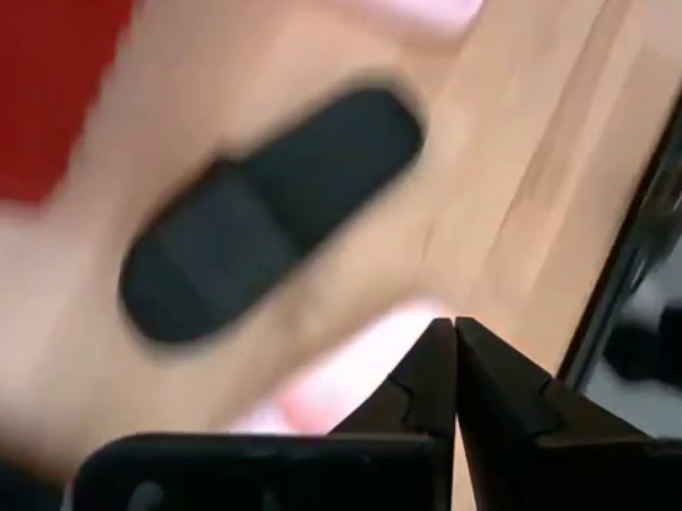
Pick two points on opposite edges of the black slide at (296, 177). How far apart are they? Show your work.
Physical size ≈ 25.4 cm
Edges: (134, 323), (392, 92)
Size in the image = √((392 − 134)² + (323 − 92)²) = 346 px
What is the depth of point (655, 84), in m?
0.42
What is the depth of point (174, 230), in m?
0.32
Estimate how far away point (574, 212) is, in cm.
40.5
